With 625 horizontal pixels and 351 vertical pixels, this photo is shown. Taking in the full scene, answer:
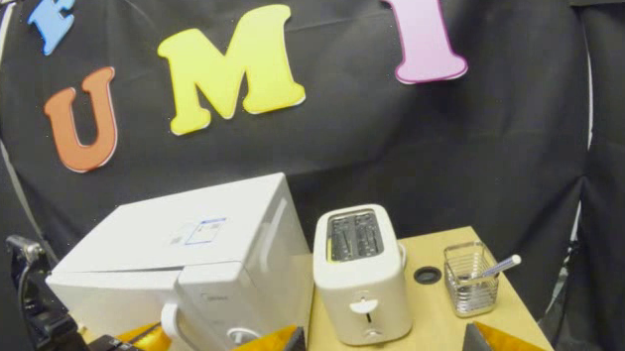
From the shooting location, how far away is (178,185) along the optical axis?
2.594 feet

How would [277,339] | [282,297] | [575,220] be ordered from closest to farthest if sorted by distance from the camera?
[277,339]
[282,297]
[575,220]

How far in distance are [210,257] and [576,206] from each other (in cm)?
96.8

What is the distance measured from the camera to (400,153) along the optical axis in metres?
0.709

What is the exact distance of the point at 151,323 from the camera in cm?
30.8

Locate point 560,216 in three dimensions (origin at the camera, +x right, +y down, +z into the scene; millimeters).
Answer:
(720, 121, 719)

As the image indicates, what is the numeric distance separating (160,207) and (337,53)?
20.47 inches

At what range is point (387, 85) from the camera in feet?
2.209

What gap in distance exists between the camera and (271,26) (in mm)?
683

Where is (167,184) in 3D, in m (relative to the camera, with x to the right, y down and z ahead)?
(-0.389, 0.018, 0.785)

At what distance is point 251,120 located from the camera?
73.8 centimetres

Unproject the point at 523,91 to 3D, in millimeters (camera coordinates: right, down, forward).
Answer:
(500, -253, 631)

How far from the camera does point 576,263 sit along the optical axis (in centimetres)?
72.6

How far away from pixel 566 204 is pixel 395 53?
2.255ft

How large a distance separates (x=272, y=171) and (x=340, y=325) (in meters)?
0.459

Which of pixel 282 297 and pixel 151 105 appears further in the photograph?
pixel 151 105

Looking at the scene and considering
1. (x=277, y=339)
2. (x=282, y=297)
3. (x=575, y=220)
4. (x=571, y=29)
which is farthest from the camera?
(x=575, y=220)

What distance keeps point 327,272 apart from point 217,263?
138 mm

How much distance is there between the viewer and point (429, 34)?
0.627 m

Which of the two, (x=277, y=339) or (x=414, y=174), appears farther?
(x=414, y=174)

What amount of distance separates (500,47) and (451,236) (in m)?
0.533

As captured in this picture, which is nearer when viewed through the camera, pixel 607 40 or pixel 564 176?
pixel 607 40

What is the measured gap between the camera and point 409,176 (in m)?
0.722
